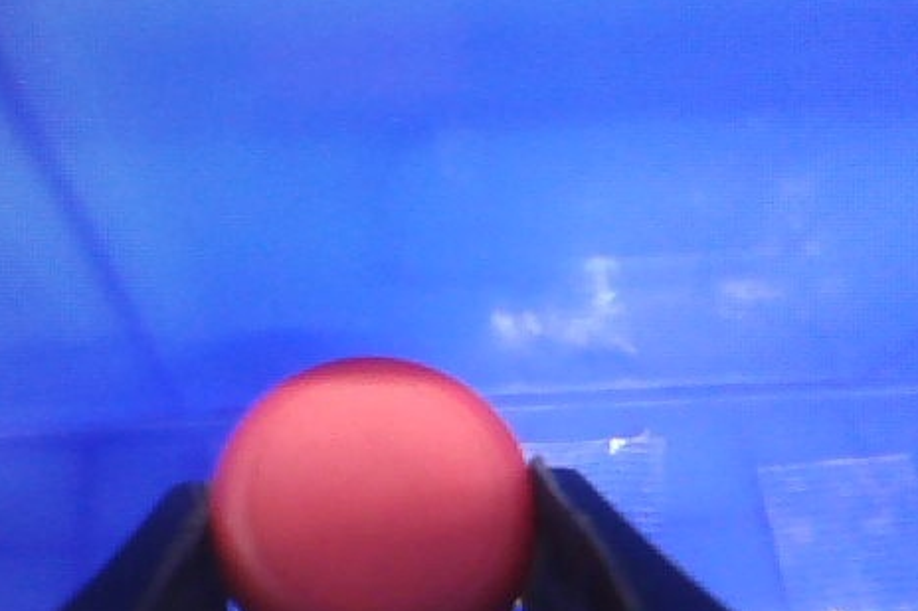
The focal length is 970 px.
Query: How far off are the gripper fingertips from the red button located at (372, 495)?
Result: About 1.7 centimetres
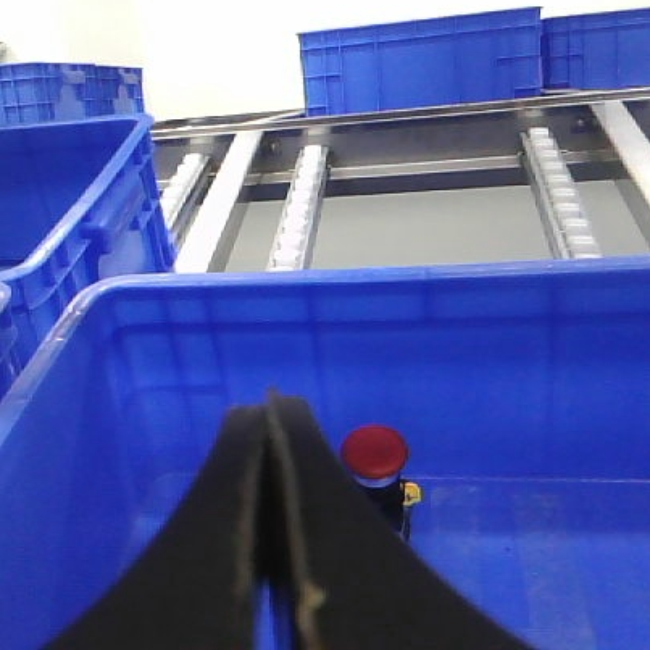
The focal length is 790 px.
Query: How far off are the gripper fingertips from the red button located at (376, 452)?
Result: About 36.5 centimetres
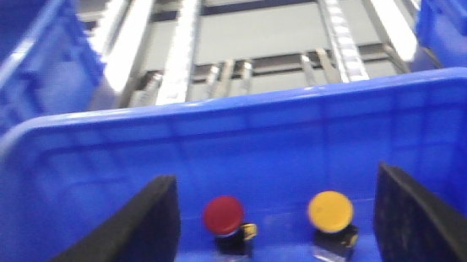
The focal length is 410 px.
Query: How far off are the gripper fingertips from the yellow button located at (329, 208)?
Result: About 27.0 centimetres
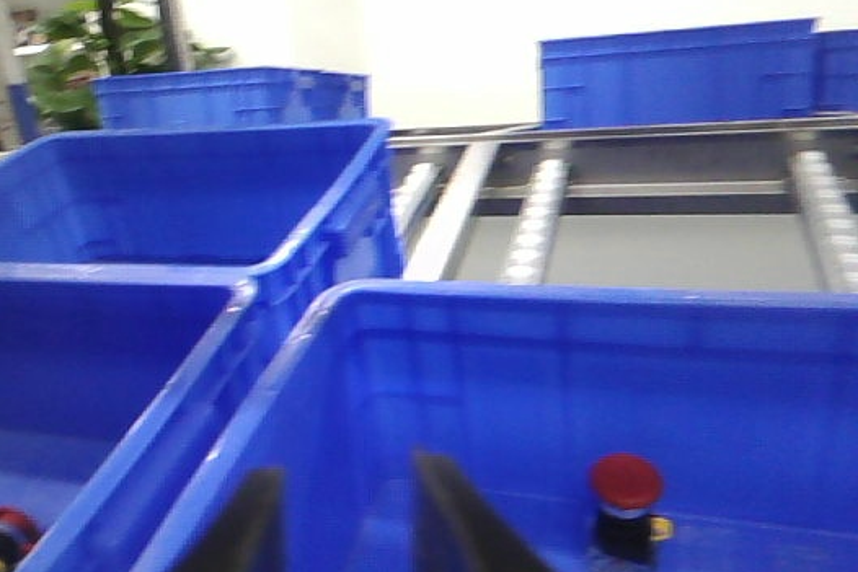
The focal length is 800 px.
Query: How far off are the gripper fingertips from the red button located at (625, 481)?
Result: About 37.3 centimetres
